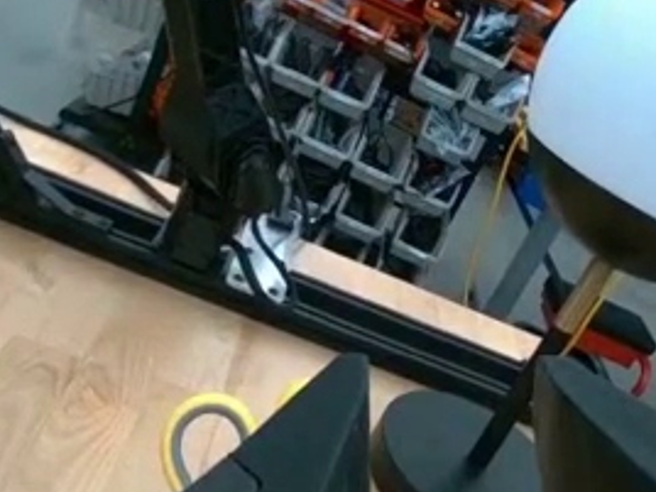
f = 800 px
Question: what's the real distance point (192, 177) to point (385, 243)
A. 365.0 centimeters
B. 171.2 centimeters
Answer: B.

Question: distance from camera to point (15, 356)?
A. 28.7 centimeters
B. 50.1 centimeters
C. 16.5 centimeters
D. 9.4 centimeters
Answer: B.

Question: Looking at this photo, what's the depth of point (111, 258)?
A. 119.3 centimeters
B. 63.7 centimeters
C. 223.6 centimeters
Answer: B.

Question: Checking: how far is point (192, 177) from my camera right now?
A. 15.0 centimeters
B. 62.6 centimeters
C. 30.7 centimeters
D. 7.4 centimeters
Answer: B.

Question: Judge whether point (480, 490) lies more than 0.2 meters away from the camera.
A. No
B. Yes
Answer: B.

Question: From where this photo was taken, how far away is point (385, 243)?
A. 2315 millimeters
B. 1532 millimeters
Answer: A.

